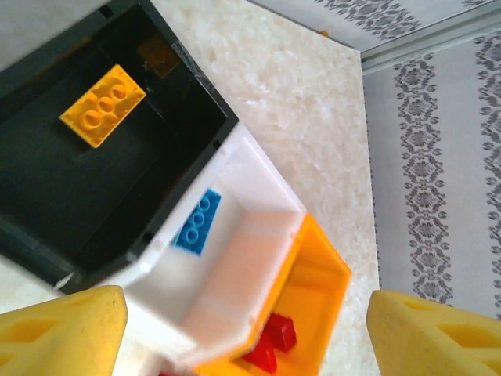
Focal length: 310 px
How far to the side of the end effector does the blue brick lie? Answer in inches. Left by 2.1 in
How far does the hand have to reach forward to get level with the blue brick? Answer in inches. 6.6 in
